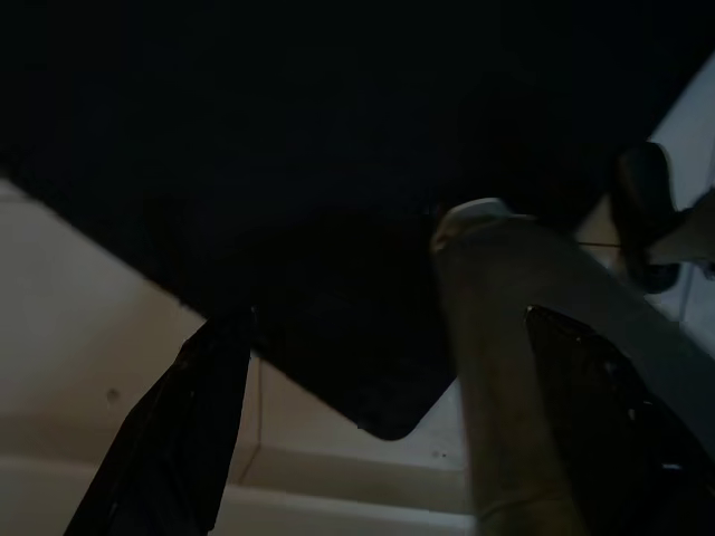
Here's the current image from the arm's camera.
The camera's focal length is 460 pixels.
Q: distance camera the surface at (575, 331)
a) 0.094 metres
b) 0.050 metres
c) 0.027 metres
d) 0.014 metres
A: a
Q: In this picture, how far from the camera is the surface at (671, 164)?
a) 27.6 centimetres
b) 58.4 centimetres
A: b
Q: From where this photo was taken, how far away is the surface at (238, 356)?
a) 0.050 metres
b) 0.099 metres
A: b
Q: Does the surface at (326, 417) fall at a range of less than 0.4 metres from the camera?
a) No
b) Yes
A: a
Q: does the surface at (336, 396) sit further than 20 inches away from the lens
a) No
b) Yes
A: b
